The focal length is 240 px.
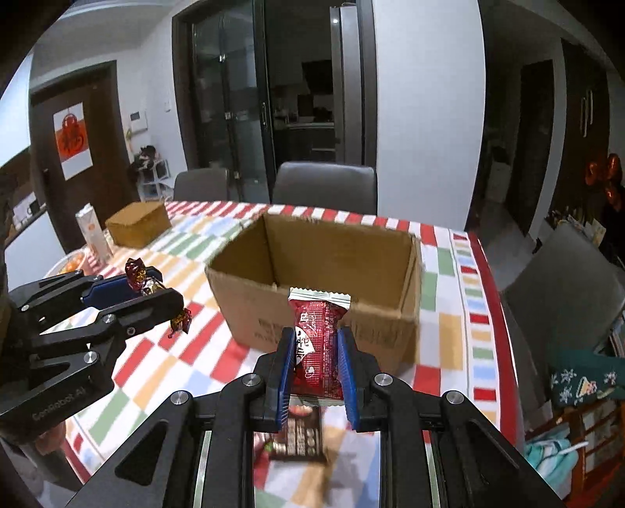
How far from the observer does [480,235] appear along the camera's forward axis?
1971 mm

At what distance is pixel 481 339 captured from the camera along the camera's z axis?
0.323 m

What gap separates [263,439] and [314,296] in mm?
219

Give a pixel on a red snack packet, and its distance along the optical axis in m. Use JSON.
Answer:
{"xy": [318, 348], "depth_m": 0.114}

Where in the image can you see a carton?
[92,233]

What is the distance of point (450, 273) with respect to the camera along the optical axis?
0.461 metres

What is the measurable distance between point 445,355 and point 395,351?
0.522 feet

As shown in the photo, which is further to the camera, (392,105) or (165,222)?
(392,105)

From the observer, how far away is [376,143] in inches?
47.66

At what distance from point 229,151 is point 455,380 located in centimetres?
203.1

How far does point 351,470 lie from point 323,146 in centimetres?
331.1

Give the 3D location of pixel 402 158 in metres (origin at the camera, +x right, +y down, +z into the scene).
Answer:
(0.493, -0.629, 1.203)

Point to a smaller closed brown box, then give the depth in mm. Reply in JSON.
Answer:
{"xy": [139, 225], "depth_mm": 590}

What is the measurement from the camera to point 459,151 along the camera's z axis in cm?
104.3

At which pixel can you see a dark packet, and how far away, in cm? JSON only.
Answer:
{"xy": [299, 438], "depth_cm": 21.9}

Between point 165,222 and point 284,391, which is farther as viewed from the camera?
point 165,222

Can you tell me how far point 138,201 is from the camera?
1.870m

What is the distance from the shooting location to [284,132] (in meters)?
2.952

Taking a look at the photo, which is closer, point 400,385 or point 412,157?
point 400,385

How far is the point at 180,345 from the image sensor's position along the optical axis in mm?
352

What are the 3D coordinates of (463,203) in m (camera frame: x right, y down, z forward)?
(0.878, -0.395, 1.205)
